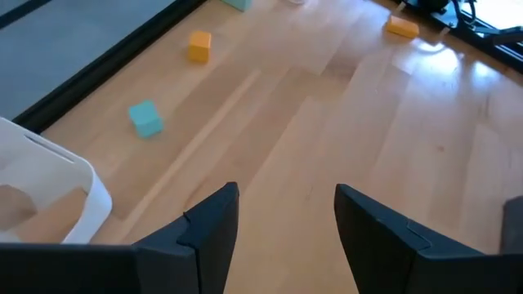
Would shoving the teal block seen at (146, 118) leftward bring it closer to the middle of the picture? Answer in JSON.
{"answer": "no"}
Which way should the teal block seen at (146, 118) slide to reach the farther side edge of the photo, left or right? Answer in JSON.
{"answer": "right"}
